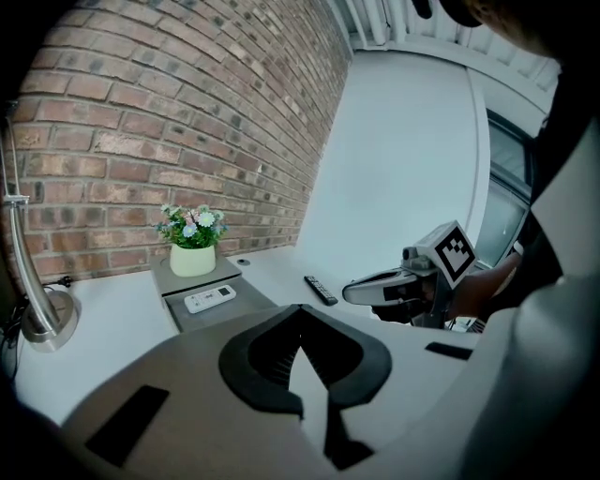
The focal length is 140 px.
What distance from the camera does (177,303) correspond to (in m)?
0.258

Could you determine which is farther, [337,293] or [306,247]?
[306,247]

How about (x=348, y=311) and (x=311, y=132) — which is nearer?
(x=348, y=311)

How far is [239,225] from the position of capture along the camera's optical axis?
0.583 metres

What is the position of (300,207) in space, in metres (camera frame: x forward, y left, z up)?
(0.959, -0.020, 0.204)

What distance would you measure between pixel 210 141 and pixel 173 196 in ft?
0.663

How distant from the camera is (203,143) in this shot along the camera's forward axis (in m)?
0.336

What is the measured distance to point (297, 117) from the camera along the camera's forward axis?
0.599 meters

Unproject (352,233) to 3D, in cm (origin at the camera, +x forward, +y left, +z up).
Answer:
(90.0, -36.7, 2.2)

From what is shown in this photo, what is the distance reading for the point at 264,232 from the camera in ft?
2.429

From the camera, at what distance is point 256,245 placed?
28.44 inches

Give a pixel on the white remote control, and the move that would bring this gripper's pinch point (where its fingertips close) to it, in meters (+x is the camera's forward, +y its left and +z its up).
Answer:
(207,299), offset (0.187, 0.228, -0.100)

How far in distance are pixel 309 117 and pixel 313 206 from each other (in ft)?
1.918

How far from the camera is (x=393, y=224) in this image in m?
0.772

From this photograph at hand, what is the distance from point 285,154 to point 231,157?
30.6 cm

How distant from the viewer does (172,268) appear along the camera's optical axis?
29.1cm

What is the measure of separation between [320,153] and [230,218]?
2.539 ft
